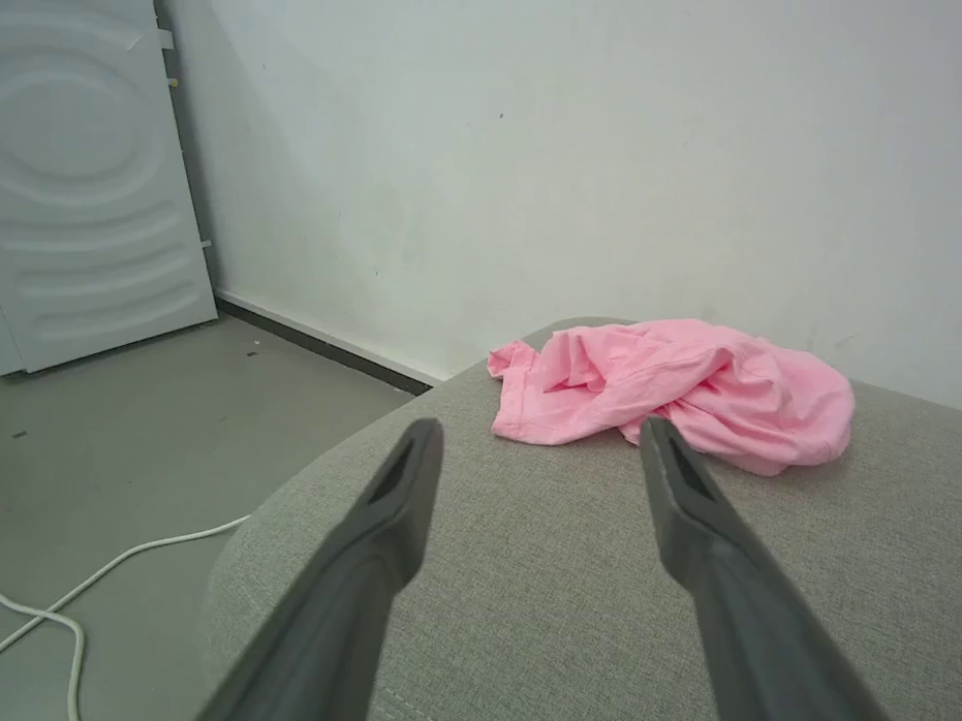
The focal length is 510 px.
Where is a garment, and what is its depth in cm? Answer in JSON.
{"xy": [686, 386], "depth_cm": 33.6}
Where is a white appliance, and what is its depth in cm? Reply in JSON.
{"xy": [57, 186], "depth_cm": 99.4}
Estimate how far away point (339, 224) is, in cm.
107.4
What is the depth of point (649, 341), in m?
0.378
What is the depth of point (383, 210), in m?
0.993
